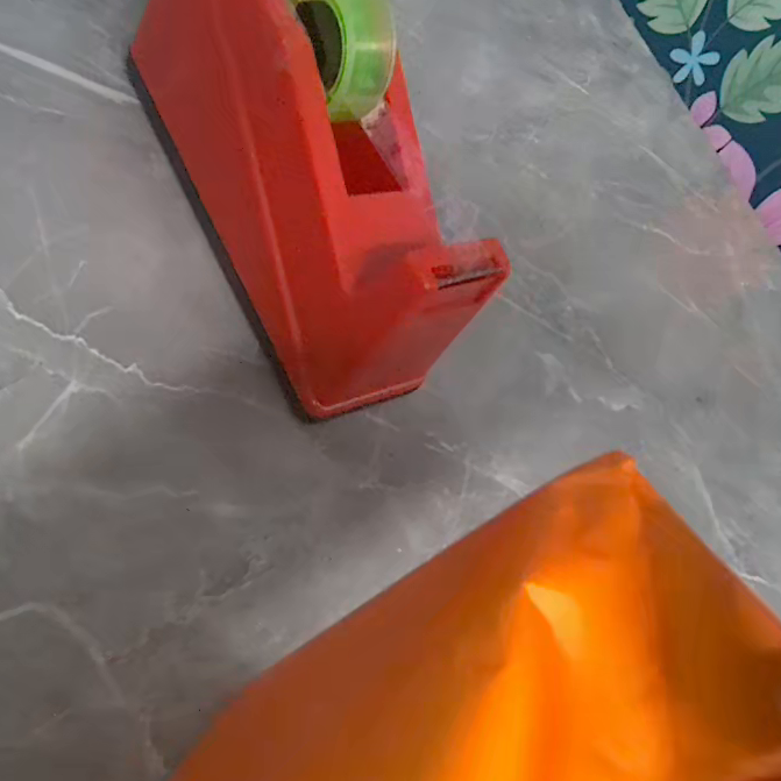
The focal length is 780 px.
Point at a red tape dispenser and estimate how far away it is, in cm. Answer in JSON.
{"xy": [269, 77], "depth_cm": 24.0}
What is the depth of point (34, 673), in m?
0.197
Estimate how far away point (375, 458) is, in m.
0.276
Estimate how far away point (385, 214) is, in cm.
24.7
